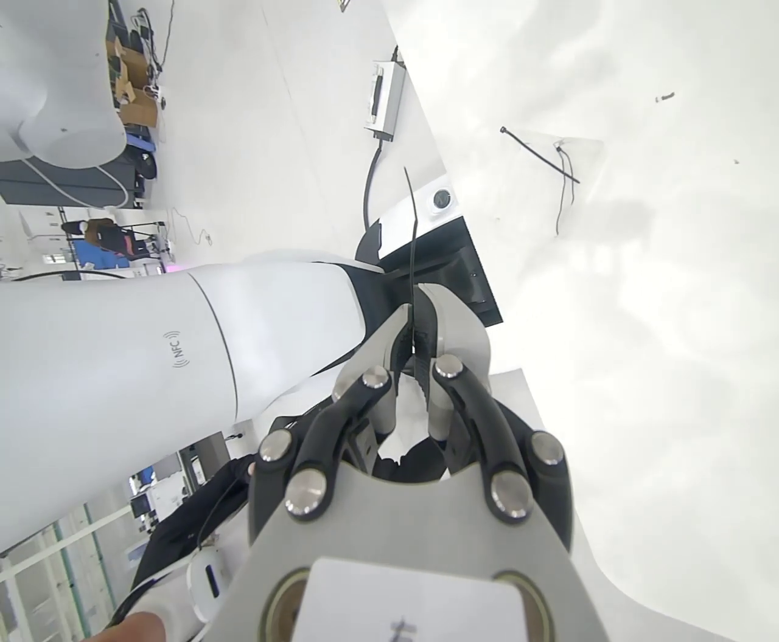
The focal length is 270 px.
Is the grey power box at column 387, row 74 small enough across to fit a 12 in opening? Answer in JSON. -> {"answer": true}
What's the range from the camera to the grey power box at column 387, row 74? In inches, please. Answer in JSON. -> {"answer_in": 43.4}
